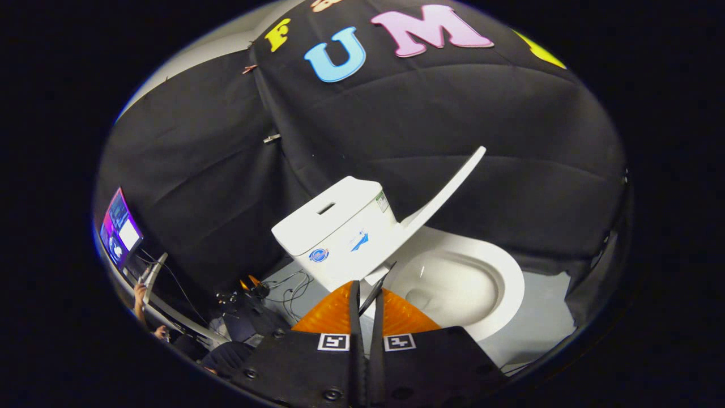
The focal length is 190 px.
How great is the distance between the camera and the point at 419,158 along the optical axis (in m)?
0.68

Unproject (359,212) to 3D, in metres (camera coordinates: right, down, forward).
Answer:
(-0.021, 0.005, 0.556)

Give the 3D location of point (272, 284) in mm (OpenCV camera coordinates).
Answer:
(-770, 677, 1260)

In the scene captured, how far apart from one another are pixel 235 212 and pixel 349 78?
3.624 ft

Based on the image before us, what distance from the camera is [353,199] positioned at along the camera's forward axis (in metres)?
0.59

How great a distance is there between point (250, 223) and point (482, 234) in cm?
135.6

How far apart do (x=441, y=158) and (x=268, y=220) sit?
1158mm

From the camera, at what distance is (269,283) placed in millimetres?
1280

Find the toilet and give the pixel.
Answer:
(453, 283)

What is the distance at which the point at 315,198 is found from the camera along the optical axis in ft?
2.17

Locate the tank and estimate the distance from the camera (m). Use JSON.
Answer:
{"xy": [333, 226], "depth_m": 0.504}

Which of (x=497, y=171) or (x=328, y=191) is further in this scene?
(x=328, y=191)

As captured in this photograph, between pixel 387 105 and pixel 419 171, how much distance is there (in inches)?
13.31

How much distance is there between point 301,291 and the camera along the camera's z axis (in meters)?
1.11

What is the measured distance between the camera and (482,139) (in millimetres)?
469

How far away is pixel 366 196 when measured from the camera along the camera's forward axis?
587mm

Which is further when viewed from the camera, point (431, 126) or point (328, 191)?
point (328, 191)

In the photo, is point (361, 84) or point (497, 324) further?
point (361, 84)

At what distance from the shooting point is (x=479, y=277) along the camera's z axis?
361 mm
